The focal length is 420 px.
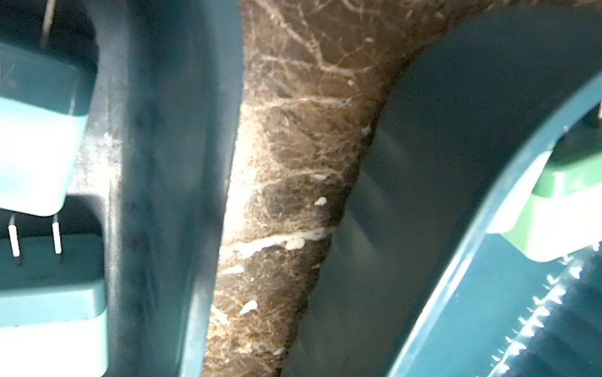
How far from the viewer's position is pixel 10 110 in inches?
3.40

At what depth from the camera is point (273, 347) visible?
0.21 meters

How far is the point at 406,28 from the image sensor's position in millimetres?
148

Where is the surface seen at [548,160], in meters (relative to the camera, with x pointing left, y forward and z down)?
(-0.077, 0.156, -0.009)

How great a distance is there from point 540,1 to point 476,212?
0.10m

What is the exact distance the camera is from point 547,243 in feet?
0.56

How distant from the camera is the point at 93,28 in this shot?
0.359 ft

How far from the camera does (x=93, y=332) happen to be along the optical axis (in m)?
0.13

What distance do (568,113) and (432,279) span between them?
43mm

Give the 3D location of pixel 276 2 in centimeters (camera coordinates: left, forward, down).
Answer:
(0.8, 12.7, -5.3)

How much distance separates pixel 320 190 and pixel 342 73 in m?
0.04

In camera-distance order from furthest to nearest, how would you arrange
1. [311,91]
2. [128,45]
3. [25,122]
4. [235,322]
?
[235,322], [311,91], [128,45], [25,122]

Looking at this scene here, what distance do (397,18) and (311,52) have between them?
0.098 feet

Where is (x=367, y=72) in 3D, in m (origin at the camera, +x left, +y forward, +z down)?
(-0.021, 0.151, -0.037)

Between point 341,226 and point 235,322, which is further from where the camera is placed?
point 235,322

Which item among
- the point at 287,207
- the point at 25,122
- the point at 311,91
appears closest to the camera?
the point at 25,122

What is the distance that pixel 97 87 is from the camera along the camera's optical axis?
0.387 ft

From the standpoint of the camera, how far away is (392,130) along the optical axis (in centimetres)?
14.5

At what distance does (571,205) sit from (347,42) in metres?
0.09

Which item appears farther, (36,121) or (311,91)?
(311,91)

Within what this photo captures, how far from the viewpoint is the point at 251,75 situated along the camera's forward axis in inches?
5.34

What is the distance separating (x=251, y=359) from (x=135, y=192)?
4.22 inches

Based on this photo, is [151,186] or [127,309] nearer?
[151,186]
